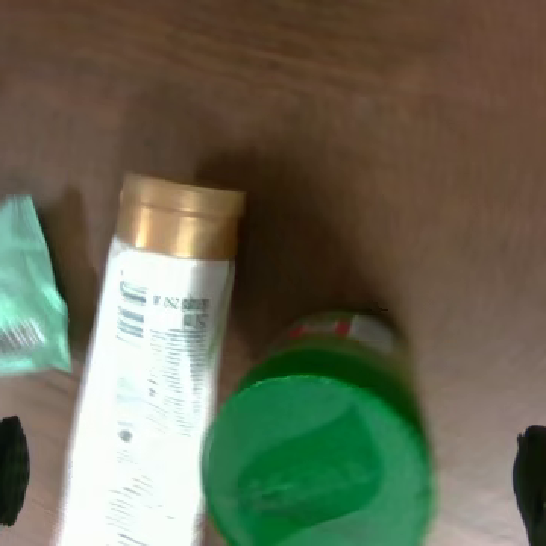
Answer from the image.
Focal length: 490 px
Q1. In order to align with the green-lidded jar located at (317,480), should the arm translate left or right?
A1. right

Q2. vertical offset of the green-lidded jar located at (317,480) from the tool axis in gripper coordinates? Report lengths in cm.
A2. 3.7 down

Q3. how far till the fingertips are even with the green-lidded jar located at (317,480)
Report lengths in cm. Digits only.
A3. 2.7

